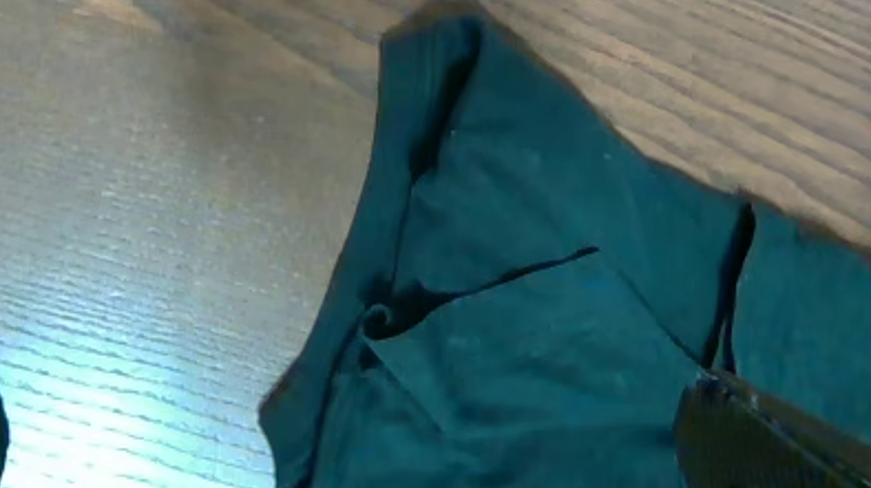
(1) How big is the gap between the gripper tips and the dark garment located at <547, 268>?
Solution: around 22.0 centimetres
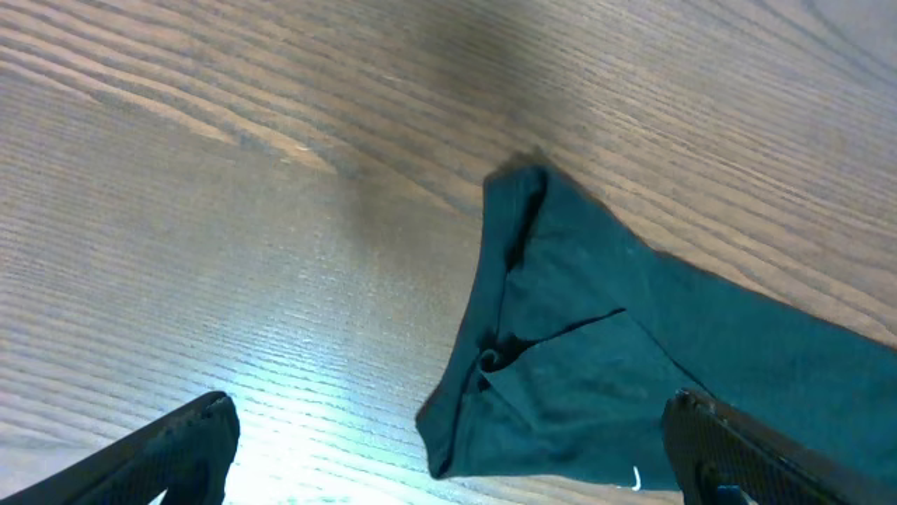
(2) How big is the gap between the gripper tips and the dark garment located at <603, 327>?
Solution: around 22.9 centimetres
